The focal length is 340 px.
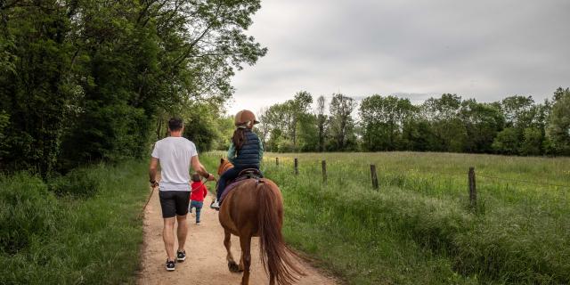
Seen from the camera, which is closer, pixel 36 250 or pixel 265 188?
pixel 265 188

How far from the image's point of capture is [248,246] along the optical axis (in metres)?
4.57

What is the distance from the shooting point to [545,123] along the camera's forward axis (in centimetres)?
5800

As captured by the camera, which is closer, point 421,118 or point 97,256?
point 97,256

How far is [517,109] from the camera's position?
6638 cm

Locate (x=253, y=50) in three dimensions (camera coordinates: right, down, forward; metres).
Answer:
(-2.24, -6.54, 24.00)

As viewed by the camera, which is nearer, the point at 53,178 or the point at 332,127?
the point at 53,178

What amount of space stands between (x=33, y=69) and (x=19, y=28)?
5.20ft

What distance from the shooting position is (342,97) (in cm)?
6612

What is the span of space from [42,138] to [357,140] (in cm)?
6006

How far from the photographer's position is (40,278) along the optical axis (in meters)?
4.38

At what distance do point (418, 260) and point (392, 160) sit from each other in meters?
19.4

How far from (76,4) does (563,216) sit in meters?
13.5

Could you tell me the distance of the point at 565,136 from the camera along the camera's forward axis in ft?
141

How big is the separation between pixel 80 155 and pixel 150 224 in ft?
35.8

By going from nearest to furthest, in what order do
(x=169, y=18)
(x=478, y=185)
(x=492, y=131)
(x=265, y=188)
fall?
(x=265, y=188)
(x=478, y=185)
(x=169, y=18)
(x=492, y=131)

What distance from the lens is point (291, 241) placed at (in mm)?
6996

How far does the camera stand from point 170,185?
5.06 meters

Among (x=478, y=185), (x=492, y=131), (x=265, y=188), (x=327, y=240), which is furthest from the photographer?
(x=492, y=131)

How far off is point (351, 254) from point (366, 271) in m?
0.74

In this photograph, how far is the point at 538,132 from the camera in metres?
54.2

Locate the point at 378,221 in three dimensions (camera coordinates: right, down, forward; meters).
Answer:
(2.17, 1.83, 7.88)

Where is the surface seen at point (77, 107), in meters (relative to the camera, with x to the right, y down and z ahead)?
(-8.87, -1.51, 14.49)
